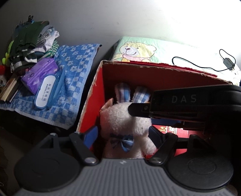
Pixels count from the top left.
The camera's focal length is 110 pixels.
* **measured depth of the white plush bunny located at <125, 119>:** 0.149 m
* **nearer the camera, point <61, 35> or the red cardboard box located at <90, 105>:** the red cardboard box located at <90, 105>
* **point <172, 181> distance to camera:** 0.040 m
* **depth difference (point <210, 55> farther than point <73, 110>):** 0.146 m
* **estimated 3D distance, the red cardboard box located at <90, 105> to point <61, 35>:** 0.635 m
